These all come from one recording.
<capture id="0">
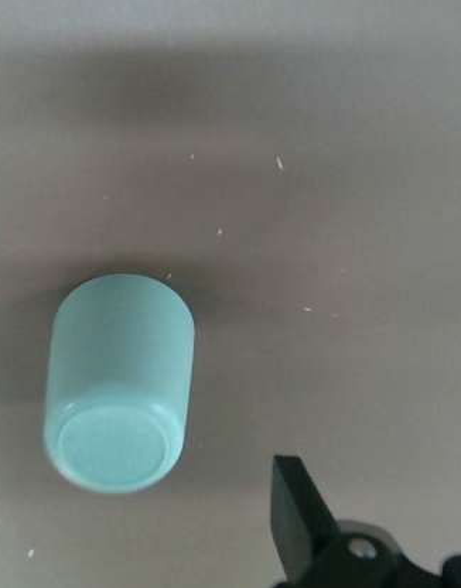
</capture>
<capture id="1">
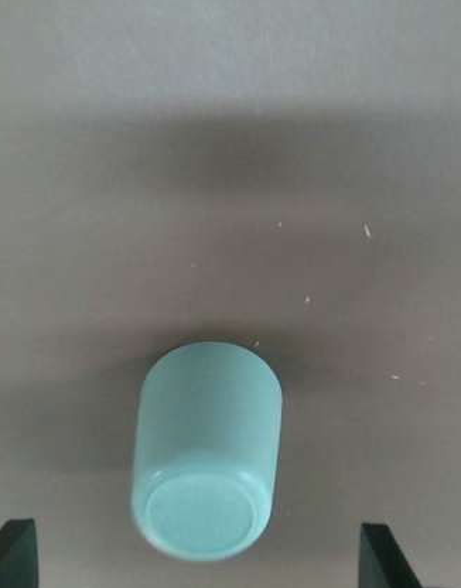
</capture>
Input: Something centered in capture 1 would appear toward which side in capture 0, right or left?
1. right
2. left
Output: 2.
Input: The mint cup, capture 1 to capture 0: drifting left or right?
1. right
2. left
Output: 2.
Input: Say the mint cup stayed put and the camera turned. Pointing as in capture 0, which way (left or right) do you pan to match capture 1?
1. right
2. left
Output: 2.
